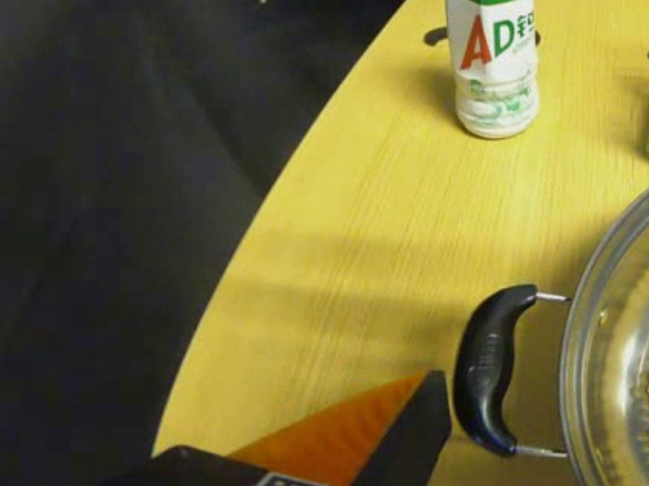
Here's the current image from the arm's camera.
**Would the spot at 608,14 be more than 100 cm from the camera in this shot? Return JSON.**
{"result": false}

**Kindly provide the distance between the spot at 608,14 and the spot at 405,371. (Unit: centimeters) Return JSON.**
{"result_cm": 45.2}

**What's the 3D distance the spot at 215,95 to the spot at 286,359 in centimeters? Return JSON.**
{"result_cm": 53.5}

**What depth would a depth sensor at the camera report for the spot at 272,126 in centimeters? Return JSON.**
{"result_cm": 74.5}

